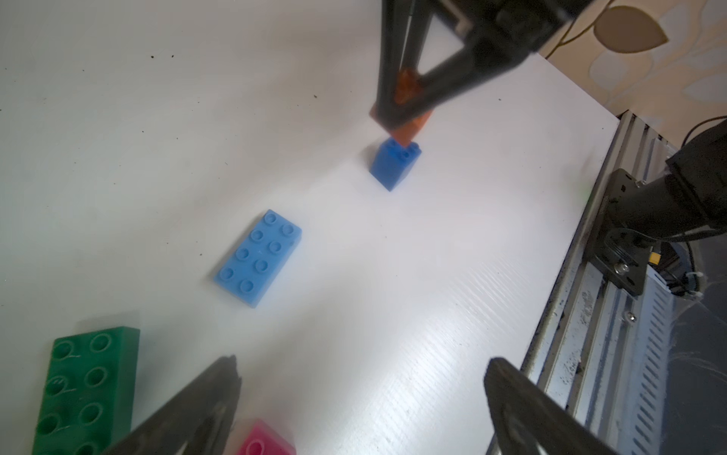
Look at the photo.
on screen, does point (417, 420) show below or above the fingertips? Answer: below
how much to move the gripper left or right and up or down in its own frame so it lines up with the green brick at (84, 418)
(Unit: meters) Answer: left 0.144 meters, down 0.054 meters
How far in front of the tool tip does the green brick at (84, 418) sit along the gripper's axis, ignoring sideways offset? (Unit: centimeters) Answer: roughly 1.3 centimeters
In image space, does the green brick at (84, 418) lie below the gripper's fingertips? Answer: yes
